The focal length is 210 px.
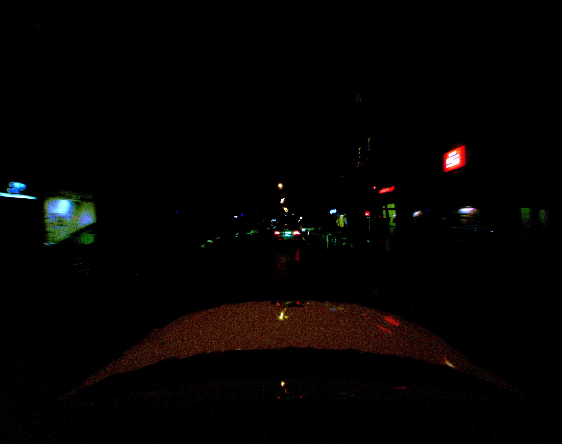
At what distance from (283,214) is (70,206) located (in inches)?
471

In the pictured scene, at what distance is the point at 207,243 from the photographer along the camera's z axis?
14.1 meters

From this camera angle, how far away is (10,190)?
687 cm

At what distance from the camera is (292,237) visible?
53.8ft

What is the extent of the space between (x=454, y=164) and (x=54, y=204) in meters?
17.0

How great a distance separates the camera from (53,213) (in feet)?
28.5

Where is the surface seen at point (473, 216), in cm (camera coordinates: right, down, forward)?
(1004, -24, 1120)

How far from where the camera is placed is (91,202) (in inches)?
397

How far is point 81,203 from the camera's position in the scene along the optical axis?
1000 centimetres

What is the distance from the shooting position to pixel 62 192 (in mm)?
8453

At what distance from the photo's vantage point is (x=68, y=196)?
378 inches

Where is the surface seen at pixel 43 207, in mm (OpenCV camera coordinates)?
(-8947, -485, 7777)

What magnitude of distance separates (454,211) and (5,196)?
1914 cm

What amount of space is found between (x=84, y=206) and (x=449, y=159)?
1680 cm

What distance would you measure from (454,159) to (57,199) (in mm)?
16815

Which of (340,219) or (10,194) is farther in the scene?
(340,219)

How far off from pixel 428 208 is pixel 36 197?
16.5m

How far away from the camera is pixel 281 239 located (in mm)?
16440

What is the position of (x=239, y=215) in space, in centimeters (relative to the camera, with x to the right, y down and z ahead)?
(-865, -95, 3997)
